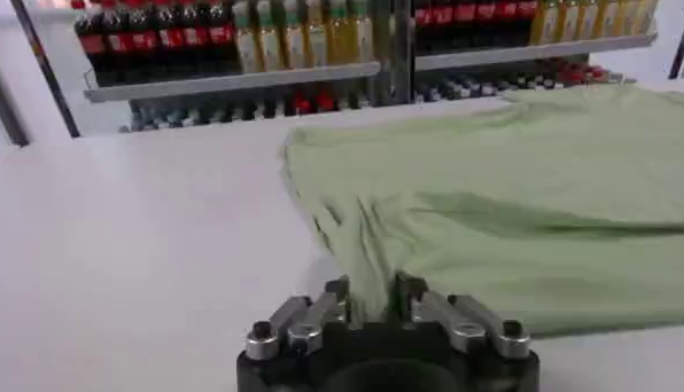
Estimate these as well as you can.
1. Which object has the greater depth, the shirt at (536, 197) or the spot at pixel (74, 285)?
shirt at (536, 197)
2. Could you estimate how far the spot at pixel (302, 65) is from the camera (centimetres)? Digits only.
118.8
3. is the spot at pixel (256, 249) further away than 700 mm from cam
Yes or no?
no
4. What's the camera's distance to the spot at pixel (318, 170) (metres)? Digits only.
0.382
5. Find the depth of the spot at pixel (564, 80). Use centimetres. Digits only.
136.3
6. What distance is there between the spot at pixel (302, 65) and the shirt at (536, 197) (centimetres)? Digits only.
101.0
